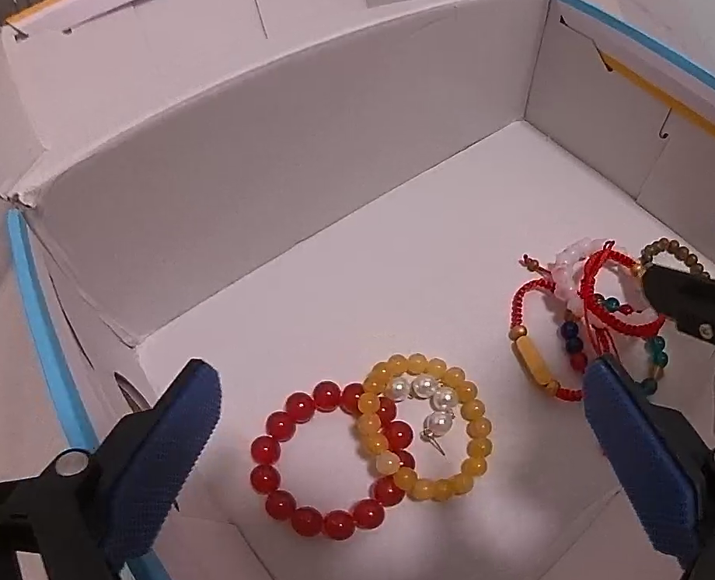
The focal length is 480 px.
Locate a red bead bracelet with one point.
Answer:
(265,453)

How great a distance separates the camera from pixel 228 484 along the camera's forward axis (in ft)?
0.686

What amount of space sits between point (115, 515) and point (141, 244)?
0.535 feet

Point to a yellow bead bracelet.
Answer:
(473, 450)

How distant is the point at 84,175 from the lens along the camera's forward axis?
0.165m

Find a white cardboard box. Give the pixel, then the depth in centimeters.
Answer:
[326, 162], 25.3 centimeters

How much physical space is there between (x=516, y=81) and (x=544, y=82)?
0.077 ft

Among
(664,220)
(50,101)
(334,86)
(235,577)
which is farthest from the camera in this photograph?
(50,101)

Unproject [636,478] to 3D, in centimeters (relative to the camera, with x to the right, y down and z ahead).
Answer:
(5.4, 4.0, 7.9)

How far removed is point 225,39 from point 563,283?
34.5cm

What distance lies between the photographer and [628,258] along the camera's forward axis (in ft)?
0.833

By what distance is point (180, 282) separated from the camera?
9.52 inches

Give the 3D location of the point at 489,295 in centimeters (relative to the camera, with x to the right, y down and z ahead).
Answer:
(7.4, 0.4, 26.2)

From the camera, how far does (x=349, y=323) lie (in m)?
0.255

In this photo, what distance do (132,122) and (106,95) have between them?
228 millimetres

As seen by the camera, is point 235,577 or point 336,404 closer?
point 235,577

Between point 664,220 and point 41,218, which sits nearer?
point 41,218

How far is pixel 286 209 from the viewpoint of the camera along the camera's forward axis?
0.845 ft

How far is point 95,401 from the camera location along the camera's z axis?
0.421 feet

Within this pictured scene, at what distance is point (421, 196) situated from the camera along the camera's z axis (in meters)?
0.304
